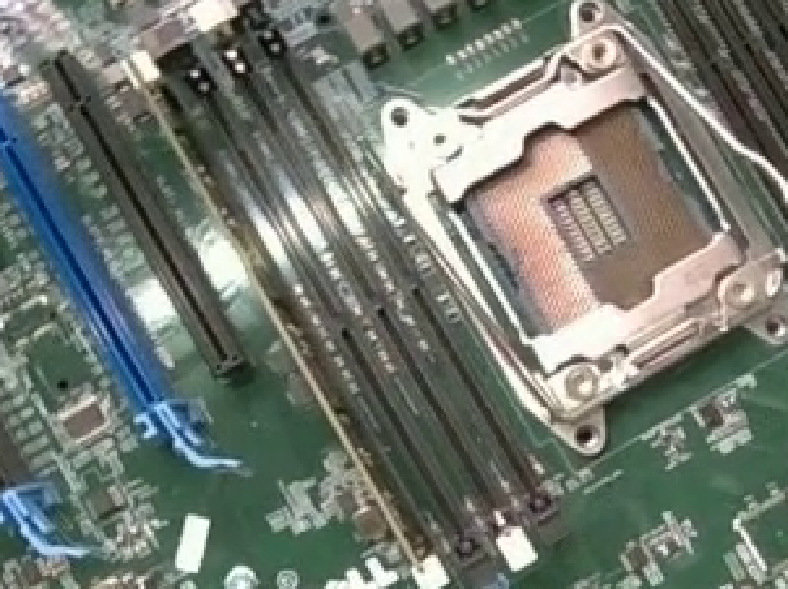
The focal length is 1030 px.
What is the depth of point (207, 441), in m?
0.255
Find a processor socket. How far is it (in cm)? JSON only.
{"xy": [598, 243], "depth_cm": 26.1}
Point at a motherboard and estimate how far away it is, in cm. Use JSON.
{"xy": [309, 295], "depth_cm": 25.5}
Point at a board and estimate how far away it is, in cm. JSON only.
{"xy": [778, 473], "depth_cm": 26.1}
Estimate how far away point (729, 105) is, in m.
0.260
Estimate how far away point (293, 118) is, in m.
0.260
